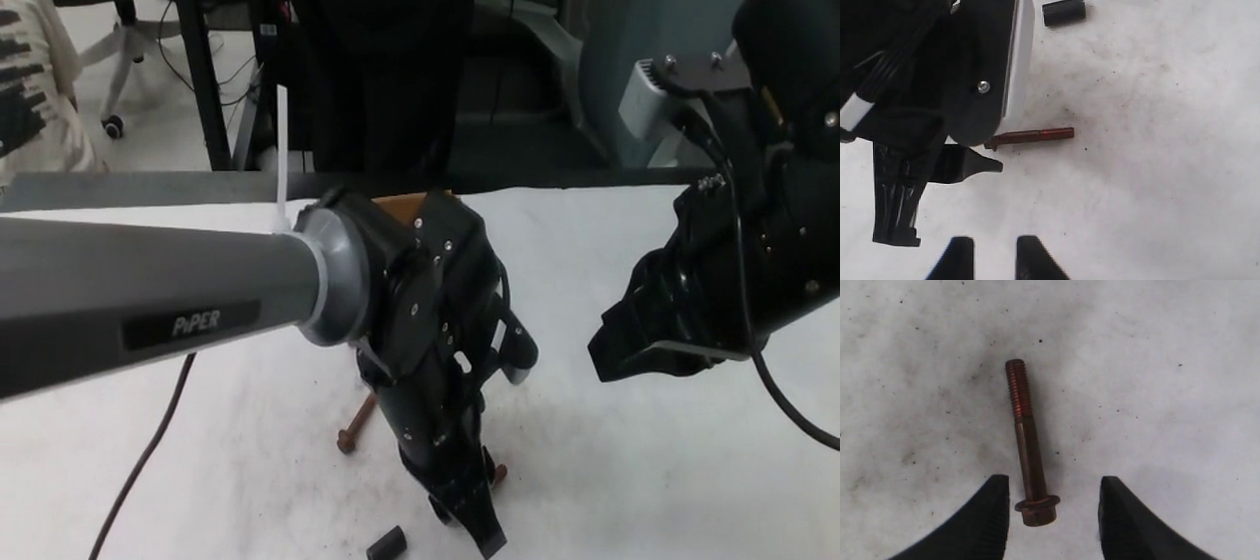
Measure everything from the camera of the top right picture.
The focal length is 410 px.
Give me the direct distance from the sleeve seen at (1063, 11) to the bolt seen at (1028, 138). Report lengths in mm. Number only. 107
What is the longest measurement of the sleeve seen at (1063, 11)? Report lengths in mm. Number only. 34
What distance separates the sleeve seen at (1063, 11) from the camera? Report lengths in mm. Number only. 335
The sleeve seen at (1063, 11) — how wide is it in reality? Report lengths in mm. Number only. 18
